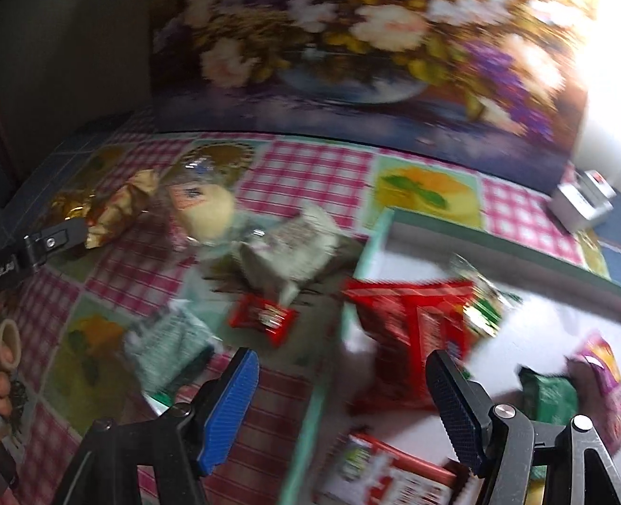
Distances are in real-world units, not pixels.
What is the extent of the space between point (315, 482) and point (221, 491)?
6.1 cm

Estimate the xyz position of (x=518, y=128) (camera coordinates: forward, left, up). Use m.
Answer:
(0.242, -0.224, 0.144)

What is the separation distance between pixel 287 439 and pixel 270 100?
0.350 metres

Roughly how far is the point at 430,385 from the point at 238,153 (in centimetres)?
31.6

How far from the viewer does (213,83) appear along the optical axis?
33.0 centimetres

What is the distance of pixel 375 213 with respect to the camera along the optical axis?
255 millimetres

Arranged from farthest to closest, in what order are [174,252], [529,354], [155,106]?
[155,106], [174,252], [529,354]

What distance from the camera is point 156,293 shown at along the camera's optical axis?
221 millimetres

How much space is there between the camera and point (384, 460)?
11.6cm

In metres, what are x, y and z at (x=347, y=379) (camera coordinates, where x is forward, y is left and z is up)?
(0.168, -0.022, -0.079)

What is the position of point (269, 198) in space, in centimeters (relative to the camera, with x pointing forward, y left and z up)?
(27.5, 4.0, 5.2)

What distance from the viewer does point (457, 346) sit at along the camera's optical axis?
5.14 inches

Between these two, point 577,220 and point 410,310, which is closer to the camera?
point 410,310

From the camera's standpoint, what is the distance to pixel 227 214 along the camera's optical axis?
0.231m

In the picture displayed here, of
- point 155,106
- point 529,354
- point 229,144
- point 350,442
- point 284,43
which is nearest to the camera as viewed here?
point 350,442

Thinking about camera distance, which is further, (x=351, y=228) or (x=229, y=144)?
(x=229, y=144)

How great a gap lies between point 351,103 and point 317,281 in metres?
0.212

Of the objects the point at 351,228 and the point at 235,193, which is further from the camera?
the point at 235,193

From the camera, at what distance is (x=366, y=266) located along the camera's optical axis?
18.8 cm

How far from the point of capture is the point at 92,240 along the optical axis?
9.48 inches

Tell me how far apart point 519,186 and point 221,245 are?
13.06 inches

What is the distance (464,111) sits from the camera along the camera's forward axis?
25.8 cm

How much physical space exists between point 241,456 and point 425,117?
0.350 m
